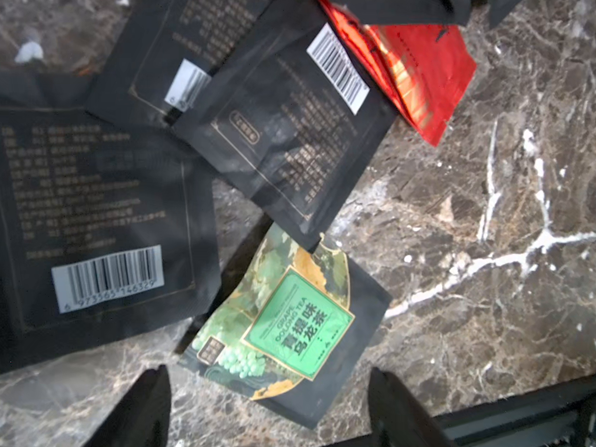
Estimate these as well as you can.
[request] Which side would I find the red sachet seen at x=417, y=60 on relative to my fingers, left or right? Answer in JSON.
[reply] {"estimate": "right"}
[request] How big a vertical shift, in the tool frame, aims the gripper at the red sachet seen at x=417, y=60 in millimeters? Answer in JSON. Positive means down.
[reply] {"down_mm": -76}
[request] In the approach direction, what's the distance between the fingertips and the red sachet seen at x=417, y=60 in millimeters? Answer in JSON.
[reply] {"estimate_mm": 94}
